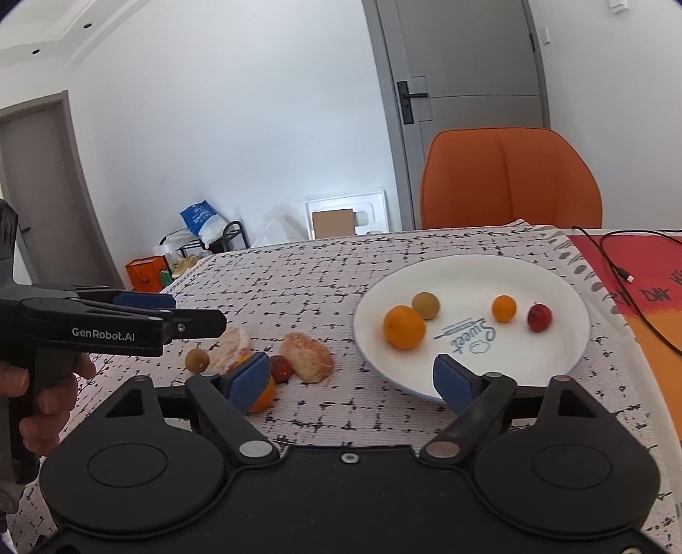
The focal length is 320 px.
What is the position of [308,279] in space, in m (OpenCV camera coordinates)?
(-0.057, -0.002, 0.434)

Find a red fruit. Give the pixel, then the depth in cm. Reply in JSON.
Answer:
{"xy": [539, 318], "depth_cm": 23.9}

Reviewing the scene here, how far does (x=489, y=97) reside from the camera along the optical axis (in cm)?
132.0

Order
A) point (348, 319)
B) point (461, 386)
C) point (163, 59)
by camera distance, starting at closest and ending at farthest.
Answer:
point (461, 386), point (348, 319), point (163, 59)

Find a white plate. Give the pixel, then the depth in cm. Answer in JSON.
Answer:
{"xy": [469, 284], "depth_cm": 31.9}

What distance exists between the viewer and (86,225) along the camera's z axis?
1960 millimetres

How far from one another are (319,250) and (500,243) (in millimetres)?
289

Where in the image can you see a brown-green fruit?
(425,305)

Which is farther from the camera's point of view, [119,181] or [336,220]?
[119,181]

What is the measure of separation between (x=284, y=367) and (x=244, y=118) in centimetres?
182.2

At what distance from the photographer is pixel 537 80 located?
1.197m

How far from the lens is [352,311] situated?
13.55 inches

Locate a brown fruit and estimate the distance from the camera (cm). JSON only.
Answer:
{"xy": [197, 359], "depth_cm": 29.0}

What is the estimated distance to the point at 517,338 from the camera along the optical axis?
0.250 meters

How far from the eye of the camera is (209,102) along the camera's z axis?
63.61 inches

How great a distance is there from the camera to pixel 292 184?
5.904ft

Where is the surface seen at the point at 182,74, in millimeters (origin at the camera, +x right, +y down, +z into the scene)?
(-1089, -1346, 1535)

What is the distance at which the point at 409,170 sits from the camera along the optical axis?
1.608 meters

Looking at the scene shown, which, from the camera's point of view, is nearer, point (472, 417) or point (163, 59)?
point (472, 417)

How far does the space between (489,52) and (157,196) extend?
2376mm

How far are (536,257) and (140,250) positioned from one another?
2.832 meters
